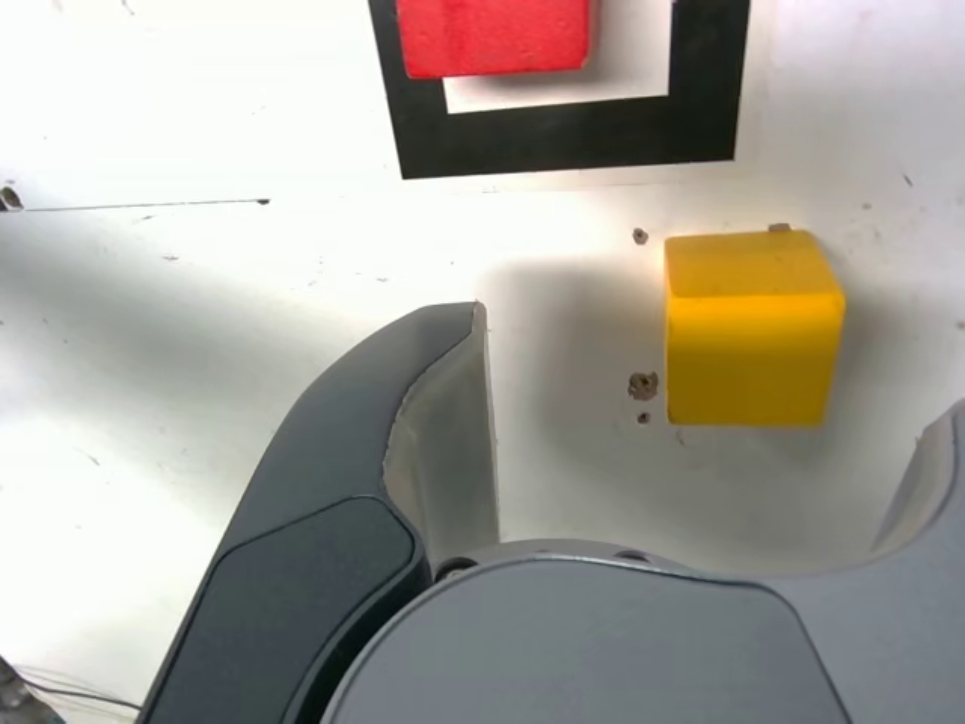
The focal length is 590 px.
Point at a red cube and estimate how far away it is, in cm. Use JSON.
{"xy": [490, 32], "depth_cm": 12.0}
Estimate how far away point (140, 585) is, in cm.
38.7
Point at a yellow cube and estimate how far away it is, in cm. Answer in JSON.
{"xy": [753, 326], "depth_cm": 14.3}
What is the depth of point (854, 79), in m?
0.144
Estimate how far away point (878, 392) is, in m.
0.189
